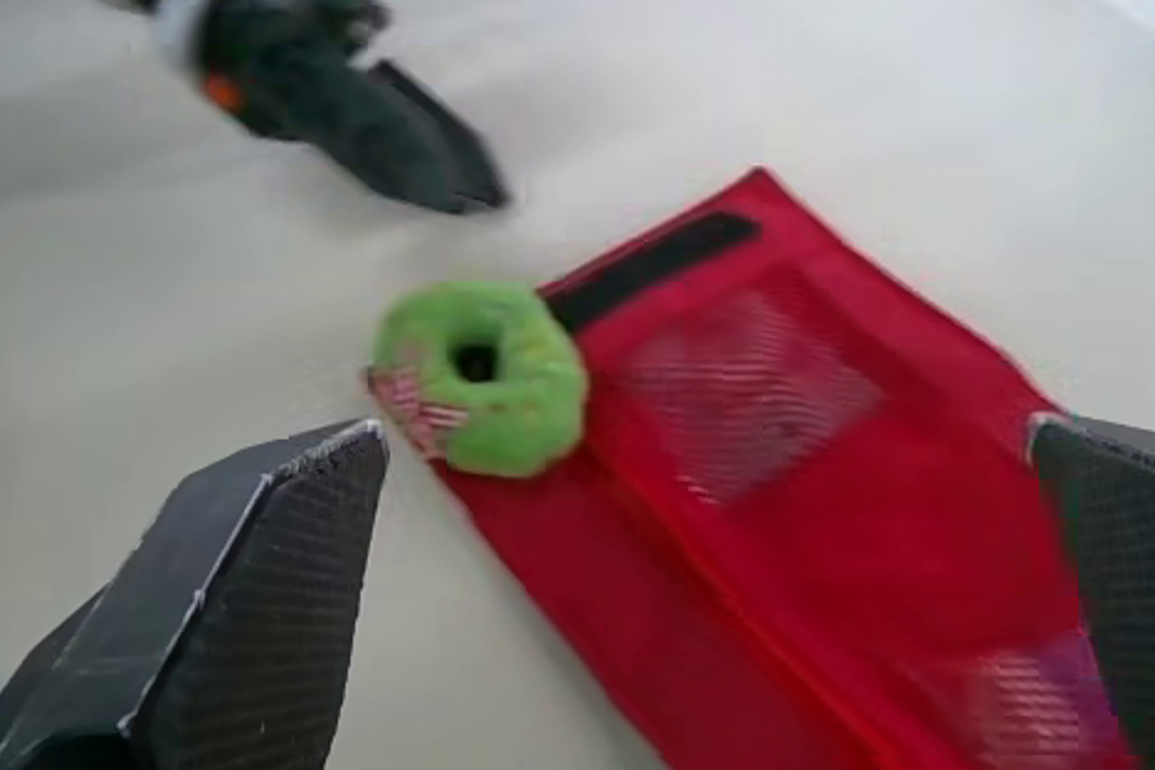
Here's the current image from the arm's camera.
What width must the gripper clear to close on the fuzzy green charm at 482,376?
6.9 centimeters
